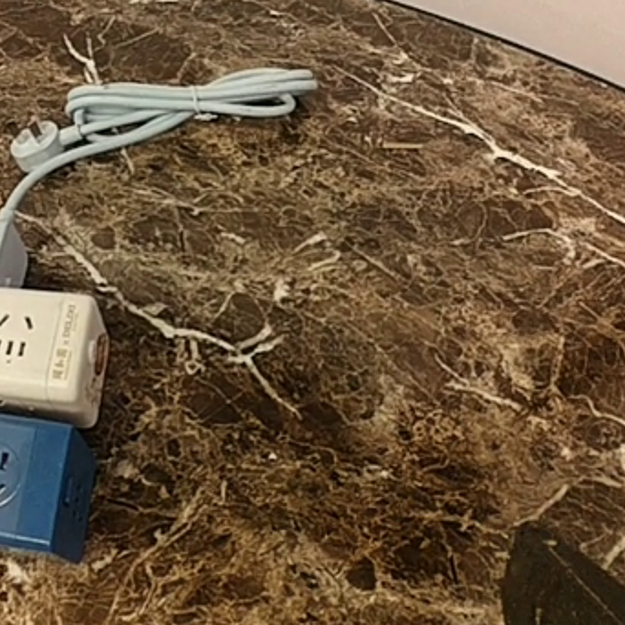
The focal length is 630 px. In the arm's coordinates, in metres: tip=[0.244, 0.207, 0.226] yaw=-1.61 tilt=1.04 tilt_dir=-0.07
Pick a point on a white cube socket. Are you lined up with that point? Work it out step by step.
White cube socket: pixel (42, 340)
Where the gripper would land if lowered straight down: (223, 604)
Error right in the image ≈ -0.088 m
Error up in the image ≈ 0.116 m
Image right, in the arm's axes = (cos(yaw), sin(yaw)) = (cos(-1.61), sin(-1.61)) = (-0.039, -0.999)
Image up, in the arm's axes = (-sin(yaw), cos(yaw)) = (0.999, -0.039)
Move = error right * image right + error up * image up = -0.088 * (-0.039, -0.999) + 0.116 * (0.999, -0.039) = (0.119, 0.083) m
Target = tip + move = (0.244, 0.207) + (0.119, 0.083) = (0.363, 0.290) m
Distance to move = sqrt(0.119^2 + 0.083^2) = 0.145 m
Lined up (within 0.02 m)? 0.145 >= 0.02, so no
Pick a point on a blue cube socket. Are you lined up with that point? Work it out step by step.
Blue cube socket: pixel (17, 476)
Where the gripper would land if lowered straight down: (223, 604)
Error right in the image ≈ -0.090 m
Error up in the image ≈ 0.049 m
Image right, in the arm's axes = (cos(yaw), sin(yaw)) = (cos(-1.61), sin(-1.61)) = (-0.039, -0.999)
Image up, in the arm's axes = (-sin(yaw), cos(yaw)) = (0.999, -0.039)
Move = error right * image right + error up * image up = -0.090 * (-0.039, -0.999) + 0.049 * (0.999, -0.039) = (0.052, 0.088) m
Target = tip + move = (0.244, 0.207) + (0.052, 0.088) = (0.296, 0.295) m
Distance to move = sqrt(0.052^2 + 0.088^2) = 0.102 m
Lined up (within 0.02 m)? 0.102 >= 0.02, so no
